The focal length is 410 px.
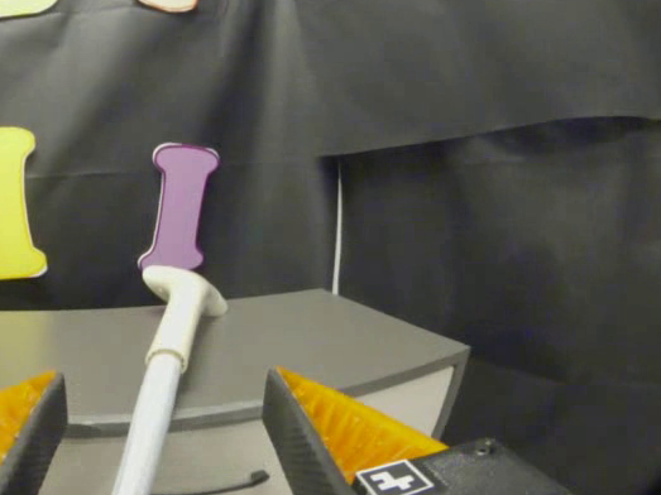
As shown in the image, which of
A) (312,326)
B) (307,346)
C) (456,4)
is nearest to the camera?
(307,346)

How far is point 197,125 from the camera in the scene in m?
0.753

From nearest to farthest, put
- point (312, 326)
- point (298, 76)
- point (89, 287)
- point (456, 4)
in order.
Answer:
point (312, 326) < point (456, 4) < point (89, 287) < point (298, 76)

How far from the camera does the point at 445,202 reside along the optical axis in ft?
2.260

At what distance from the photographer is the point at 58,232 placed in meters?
0.616

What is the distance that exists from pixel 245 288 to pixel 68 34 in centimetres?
71.5

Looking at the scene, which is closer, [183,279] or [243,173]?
[183,279]

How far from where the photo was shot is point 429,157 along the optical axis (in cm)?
69.4

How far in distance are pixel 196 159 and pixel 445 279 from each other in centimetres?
55.0

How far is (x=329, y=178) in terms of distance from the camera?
33.57 inches

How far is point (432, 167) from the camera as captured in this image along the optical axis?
0.693 metres

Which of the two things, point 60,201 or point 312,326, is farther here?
point 60,201

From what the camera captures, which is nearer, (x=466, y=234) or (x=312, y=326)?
(x=312, y=326)

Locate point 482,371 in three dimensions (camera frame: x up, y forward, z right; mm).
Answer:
(-248, 665, 295)

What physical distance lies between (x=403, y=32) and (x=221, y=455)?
0.750 m

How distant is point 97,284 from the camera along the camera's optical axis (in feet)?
2.258

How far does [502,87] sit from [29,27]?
2.804 feet

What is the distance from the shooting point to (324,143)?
81.6 centimetres

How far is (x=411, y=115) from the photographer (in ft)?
2.202

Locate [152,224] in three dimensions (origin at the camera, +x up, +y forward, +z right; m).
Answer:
(0.052, 0.745, -0.348)

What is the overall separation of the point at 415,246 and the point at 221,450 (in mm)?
558

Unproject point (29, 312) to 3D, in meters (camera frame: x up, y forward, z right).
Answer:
(-0.113, 0.436, -0.395)

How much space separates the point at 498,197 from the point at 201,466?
1.891ft
